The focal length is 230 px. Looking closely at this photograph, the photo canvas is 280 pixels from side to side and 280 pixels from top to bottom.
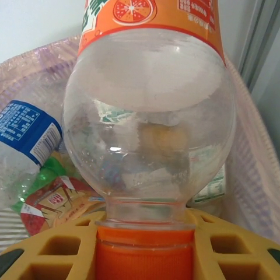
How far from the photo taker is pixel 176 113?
0.081 meters

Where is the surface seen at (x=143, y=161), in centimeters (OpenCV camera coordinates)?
(0.1, 0.7, 7.6)

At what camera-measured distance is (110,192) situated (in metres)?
0.079

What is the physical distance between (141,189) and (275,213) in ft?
0.337

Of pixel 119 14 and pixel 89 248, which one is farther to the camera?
pixel 119 14

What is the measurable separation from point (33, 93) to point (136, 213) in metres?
0.230

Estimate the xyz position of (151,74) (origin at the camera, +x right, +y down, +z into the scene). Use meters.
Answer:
(0.004, -0.023, 0.083)

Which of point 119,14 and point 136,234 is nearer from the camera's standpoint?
point 136,234

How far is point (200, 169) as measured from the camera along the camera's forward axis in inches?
3.30

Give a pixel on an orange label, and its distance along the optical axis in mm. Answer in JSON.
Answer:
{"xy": [165, 16], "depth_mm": 88}

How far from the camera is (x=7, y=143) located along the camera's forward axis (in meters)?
0.184

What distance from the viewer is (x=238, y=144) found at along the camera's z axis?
17.5 centimetres

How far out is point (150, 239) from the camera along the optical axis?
6.6cm

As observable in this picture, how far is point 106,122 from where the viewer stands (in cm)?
7.9

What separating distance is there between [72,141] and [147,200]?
0.115ft

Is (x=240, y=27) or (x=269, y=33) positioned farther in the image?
(x=240, y=27)

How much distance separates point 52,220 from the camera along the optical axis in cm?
16.9
